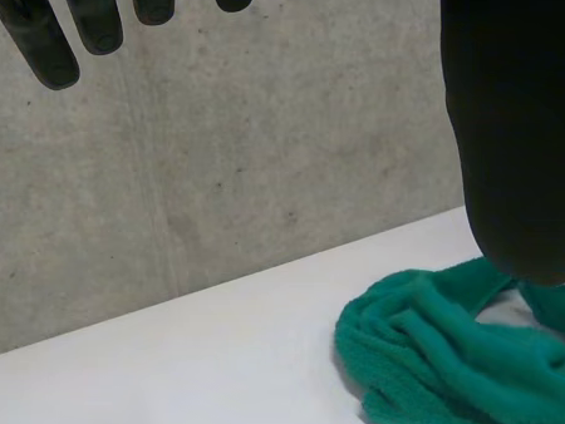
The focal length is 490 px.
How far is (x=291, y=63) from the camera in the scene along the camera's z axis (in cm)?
77.4

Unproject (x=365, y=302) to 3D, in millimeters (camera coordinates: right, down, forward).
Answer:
(92, 101, 562)

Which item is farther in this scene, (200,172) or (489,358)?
(200,172)

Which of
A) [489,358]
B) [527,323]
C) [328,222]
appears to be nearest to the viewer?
[489,358]

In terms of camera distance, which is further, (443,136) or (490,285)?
(443,136)

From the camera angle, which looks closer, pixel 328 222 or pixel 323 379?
pixel 323 379

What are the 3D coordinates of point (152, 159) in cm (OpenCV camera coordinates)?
(-18.7, -7.5, 69.7)

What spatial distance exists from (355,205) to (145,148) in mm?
381

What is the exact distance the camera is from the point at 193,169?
727mm

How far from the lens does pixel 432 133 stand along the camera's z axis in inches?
36.65

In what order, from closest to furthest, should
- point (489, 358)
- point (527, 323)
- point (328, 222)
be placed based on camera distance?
point (489, 358) < point (527, 323) < point (328, 222)

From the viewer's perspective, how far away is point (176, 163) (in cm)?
71.3

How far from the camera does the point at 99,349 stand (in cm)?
62.3

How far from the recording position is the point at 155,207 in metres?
0.709

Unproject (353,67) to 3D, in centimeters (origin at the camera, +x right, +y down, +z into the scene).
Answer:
(11.8, -24.4, 82.7)

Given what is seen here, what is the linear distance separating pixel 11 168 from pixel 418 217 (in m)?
0.693

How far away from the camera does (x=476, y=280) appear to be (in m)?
0.553

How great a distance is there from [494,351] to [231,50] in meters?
0.530

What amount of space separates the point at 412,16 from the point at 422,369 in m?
0.643

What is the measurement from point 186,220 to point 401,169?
409 millimetres

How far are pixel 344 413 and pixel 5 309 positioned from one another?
46.1cm

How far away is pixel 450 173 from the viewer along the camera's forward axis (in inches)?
38.06

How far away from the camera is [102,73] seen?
64.5 cm
